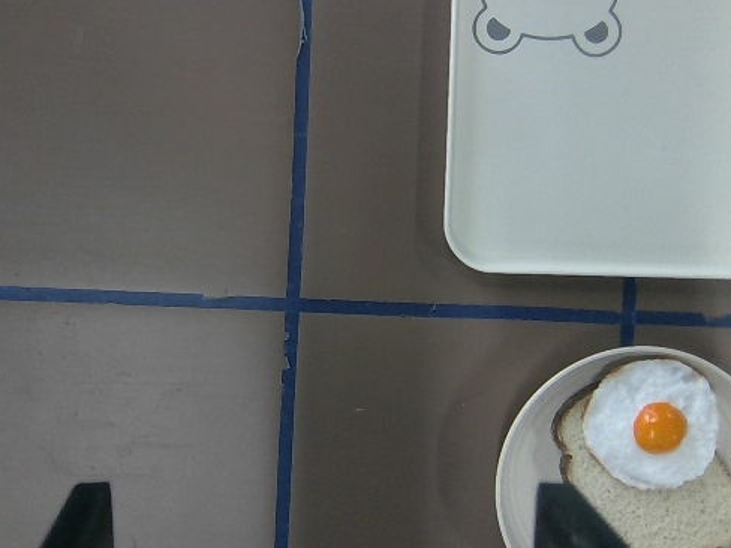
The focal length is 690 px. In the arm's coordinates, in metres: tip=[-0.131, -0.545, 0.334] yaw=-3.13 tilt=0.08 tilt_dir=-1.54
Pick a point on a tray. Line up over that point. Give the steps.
Tray: pixel (595, 110)
Going straight down, the gripper lands at: (283, 320)
Offset right in the image: about 0.224 m
Offset up in the image: about 0.148 m
Image right, in the arm's axes = (cos(yaw), sin(yaw)) = (cos(-3.13), sin(-3.13)) = (-1.000, -0.012)
Image up, in the arm's axes = (-sin(yaw), cos(yaw)) = (0.012, -1.000)
Move = offset right * image right + offset up * image up = 0.224 * (-1.000, -0.012) + 0.148 * (0.012, -1.000) = (-0.222, -0.151) m
Target = tip + move = (-0.131, -0.545) + (-0.222, -0.151) = (-0.353, -0.696) m
Distance to move = sqrt((-0.222)^2 + (-0.151)^2) = 0.268 m
Already lined up (within 0.02 m)? 0.268 >= 0.02, so no
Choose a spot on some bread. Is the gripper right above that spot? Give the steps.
Bread: pixel (671, 526)
Going straight down, the gripper lands at: (283, 320)
Offset right in the image: about 0.268 m
Offset up in the image: about -0.143 m
Image right, in the arm's axes = (cos(yaw), sin(yaw)) = (cos(-3.13), sin(-3.13)) = (-1.000, -0.012)
Image up, in the arm's axes = (-sin(yaw), cos(yaw)) = (0.012, -1.000)
Move = offset right * image right + offset up * image up = 0.268 * (-1.000, -0.012) + (-0.143) * (0.012, -1.000) = (-0.270, 0.140) m
Target = tip + move = (-0.131, -0.545) + (-0.270, 0.140) = (-0.401, -0.405) m
Distance to move = sqrt((-0.270)^2 + 0.140^2) = 0.304 m
Lined up (within 0.02 m)? 0.304 >= 0.02, so no
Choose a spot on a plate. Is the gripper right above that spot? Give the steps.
Plate: pixel (528, 461)
Going straight down, the gripper lands at: (283, 320)
Offset right in the image: about 0.174 m
Offset up in the image: about -0.102 m
Image right, in the arm's axes = (cos(yaw), sin(yaw)) = (cos(-3.13), sin(-3.13)) = (-1.000, -0.012)
Image up, in the arm's axes = (-sin(yaw), cos(yaw)) = (0.012, -1.000)
Move = offset right * image right + offset up * image up = 0.174 * (-1.000, -0.012) + (-0.102) * (0.012, -1.000) = (-0.175, 0.100) m
Target = tip + move = (-0.131, -0.545) + (-0.175, 0.100) = (-0.306, -0.445) m
Distance to move = sqrt((-0.175)^2 + 0.100^2) = 0.202 m
Lined up (within 0.02 m)? 0.202 >= 0.02, so no
